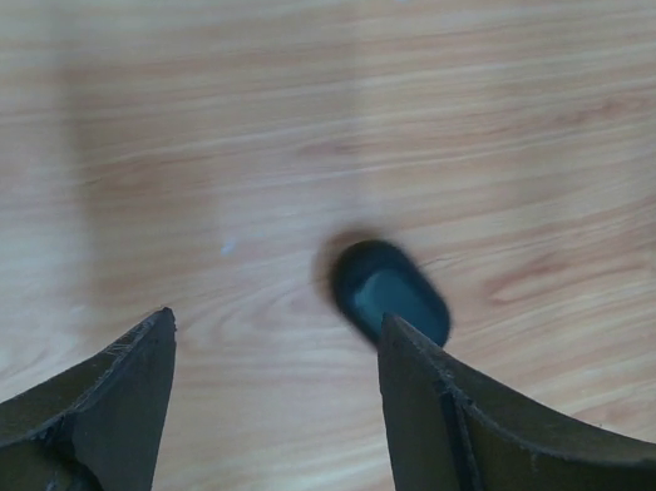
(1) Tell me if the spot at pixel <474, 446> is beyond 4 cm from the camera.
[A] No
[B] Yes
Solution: [B] Yes
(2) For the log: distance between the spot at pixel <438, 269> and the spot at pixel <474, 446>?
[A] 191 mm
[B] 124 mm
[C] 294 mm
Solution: [A] 191 mm
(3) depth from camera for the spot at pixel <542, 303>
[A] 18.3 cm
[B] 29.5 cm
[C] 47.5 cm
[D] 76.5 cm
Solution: [B] 29.5 cm
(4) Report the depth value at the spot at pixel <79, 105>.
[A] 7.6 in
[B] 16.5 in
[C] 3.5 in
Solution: [A] 7.6 in
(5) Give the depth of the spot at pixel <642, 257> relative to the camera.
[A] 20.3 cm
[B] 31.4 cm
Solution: [B] 31.4 cm
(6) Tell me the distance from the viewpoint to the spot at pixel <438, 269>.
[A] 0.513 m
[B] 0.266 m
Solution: [B] 0.266 m
